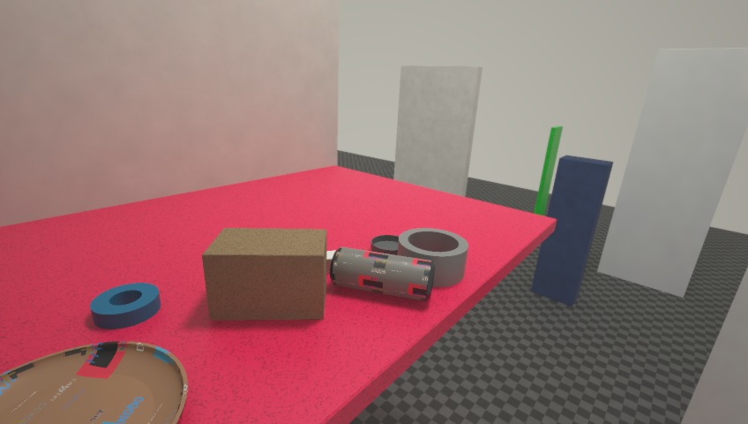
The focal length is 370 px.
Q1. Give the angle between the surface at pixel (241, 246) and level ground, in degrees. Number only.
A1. 0

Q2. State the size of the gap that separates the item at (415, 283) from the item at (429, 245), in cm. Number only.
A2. 0.5

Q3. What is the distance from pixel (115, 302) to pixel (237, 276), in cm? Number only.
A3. 15.9

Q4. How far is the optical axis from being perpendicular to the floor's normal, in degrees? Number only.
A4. 19

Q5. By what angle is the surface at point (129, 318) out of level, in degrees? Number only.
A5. 90

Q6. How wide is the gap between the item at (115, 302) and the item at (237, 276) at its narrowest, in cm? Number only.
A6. 6.5

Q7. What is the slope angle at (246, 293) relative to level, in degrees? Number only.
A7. 90

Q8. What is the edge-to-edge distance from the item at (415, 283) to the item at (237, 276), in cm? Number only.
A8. 0.5

